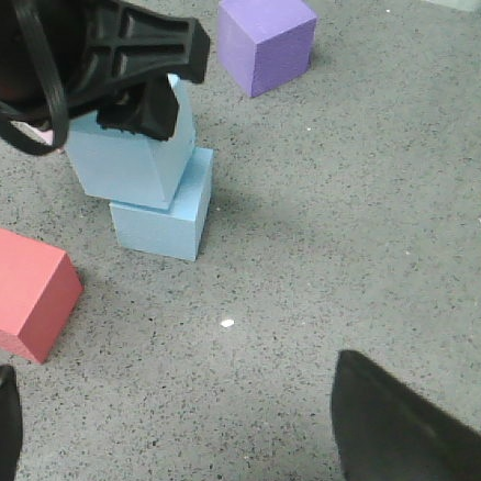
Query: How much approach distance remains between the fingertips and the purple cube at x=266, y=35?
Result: About 36.8 centimeters, forward only.
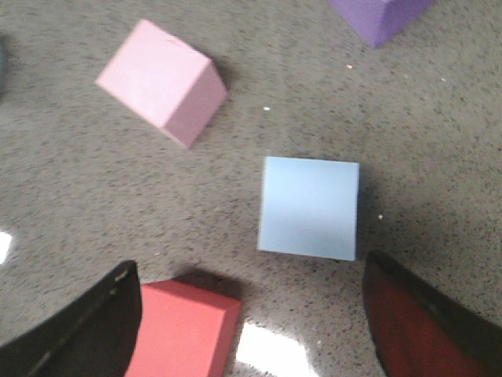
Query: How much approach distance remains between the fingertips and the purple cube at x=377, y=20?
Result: About 20.5 centimeters, forward only.
